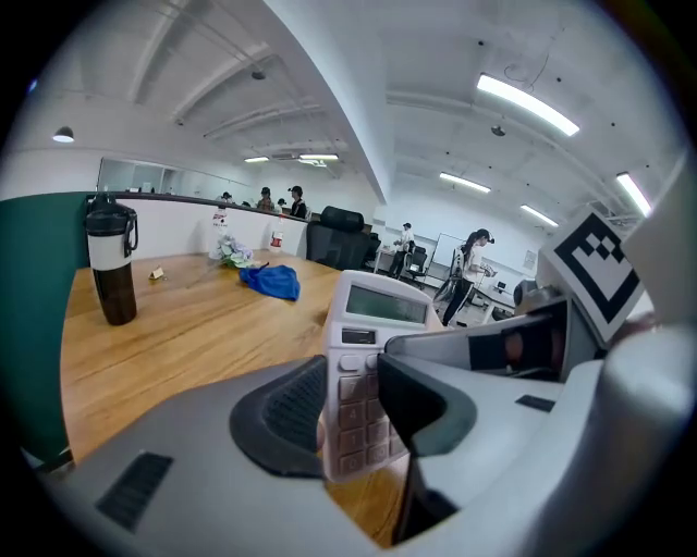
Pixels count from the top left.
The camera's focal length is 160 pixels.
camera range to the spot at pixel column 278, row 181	481.9 centimetres
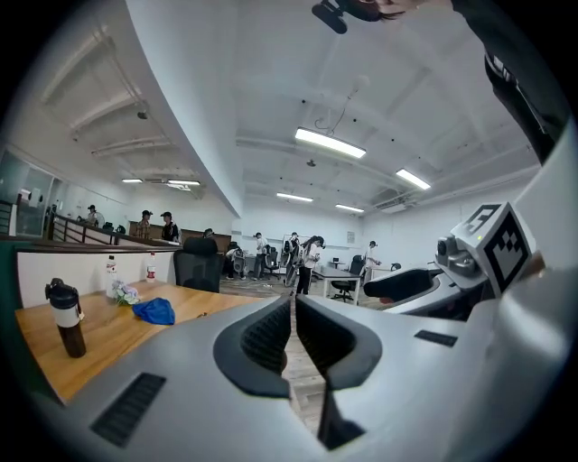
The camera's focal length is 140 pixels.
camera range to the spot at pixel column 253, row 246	486.0 centimetres
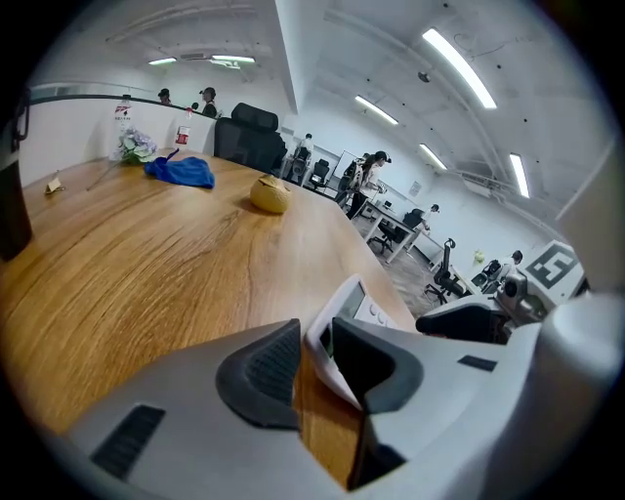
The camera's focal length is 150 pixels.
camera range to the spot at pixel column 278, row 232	27.3 centimetres
